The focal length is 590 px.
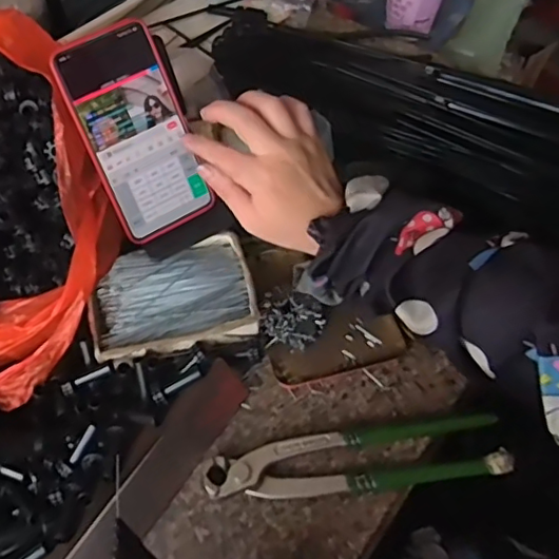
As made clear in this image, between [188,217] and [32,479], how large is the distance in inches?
8.43

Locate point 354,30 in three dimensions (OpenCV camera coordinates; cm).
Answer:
(8.9, -29.5, 67.4)

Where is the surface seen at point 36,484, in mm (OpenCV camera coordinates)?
(-170, 136, 432)

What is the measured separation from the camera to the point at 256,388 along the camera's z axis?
480 mm

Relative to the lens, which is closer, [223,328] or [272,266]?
[223,328]

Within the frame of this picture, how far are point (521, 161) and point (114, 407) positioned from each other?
39.4 centimetres

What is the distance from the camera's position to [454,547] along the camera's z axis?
59.5 cm

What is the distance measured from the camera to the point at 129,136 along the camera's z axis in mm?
428

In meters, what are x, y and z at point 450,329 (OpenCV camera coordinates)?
(0.099, 0.024, 0.392)

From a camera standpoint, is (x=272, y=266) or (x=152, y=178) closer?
(x=152, y=178)

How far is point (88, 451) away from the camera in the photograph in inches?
17.49

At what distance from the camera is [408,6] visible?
68.5 cm

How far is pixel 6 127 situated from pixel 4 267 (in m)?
0.115

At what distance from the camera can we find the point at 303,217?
1.365 feet

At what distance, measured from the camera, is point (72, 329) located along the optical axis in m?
0.431

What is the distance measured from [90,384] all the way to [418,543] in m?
0.322

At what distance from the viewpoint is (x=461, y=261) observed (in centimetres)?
38.6

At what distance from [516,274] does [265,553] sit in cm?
23.6

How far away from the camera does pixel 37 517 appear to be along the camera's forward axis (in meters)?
0.420

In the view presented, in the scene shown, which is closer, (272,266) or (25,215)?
(25,215)
